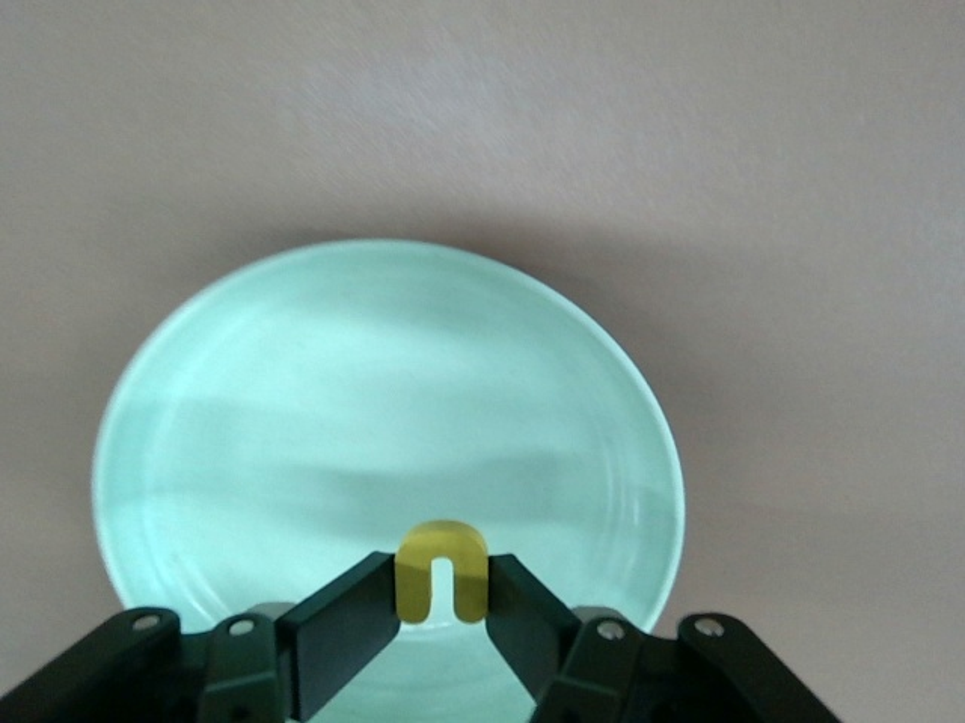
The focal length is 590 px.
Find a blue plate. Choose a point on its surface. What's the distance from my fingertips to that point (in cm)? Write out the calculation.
Where the fingertips would meet: pixel (447, 576), depth ≈ 16.4 cm
Blue plate: pixel (353, 392), depth ≈ 20.5 cm
Forward = object depth − fingertip depth = 20.5 − 16.4 = 4.1 cm
Right of the fingertips ≈ -3.6 cm
Down from the fingertips ≈ -5.0 cm
Distance = √(forward² + right² + down²) = √(4.1² + (-3.6)² + (-5.0)²) = 7.4 cm
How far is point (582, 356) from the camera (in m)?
0.191
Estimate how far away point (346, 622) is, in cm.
12.2
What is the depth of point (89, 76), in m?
0.180
